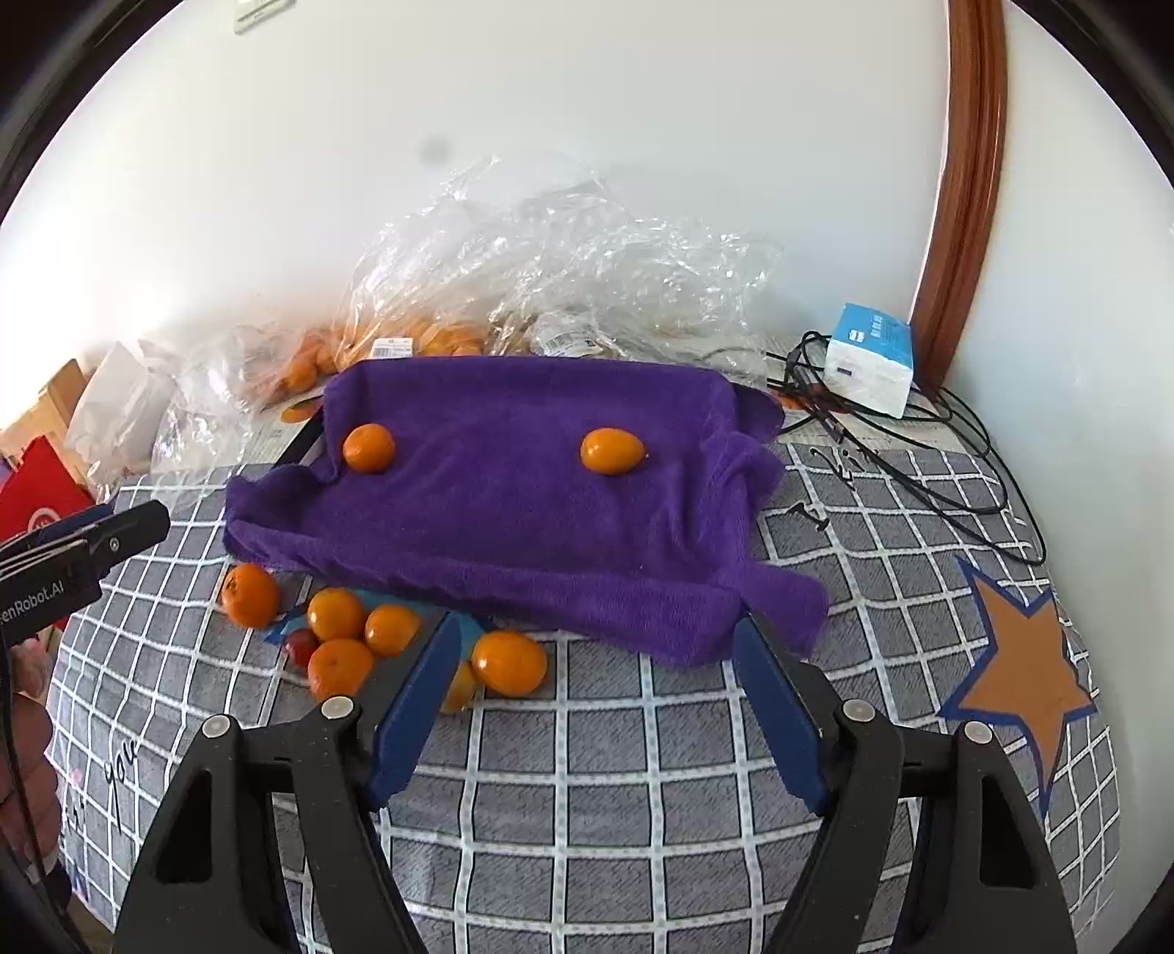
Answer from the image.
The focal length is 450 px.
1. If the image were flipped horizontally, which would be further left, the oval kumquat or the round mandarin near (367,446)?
the oval kumquat
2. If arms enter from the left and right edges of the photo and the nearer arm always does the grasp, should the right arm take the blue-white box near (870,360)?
yes
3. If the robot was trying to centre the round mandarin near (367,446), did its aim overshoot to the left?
no
